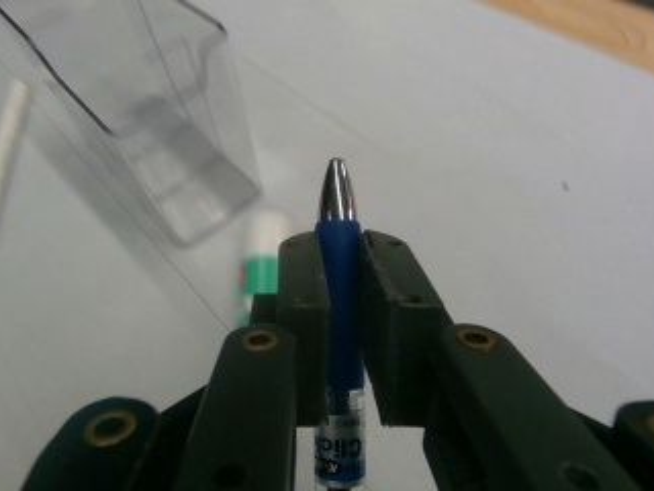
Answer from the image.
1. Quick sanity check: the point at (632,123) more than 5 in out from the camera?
Yep.
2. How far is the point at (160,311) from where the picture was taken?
8.7 in or so.
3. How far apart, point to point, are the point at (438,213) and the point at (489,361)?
Estimated: 7.3 in.
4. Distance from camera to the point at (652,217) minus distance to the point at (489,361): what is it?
Something like 6.7 in.
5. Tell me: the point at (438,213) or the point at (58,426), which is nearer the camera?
The point at (58,426).
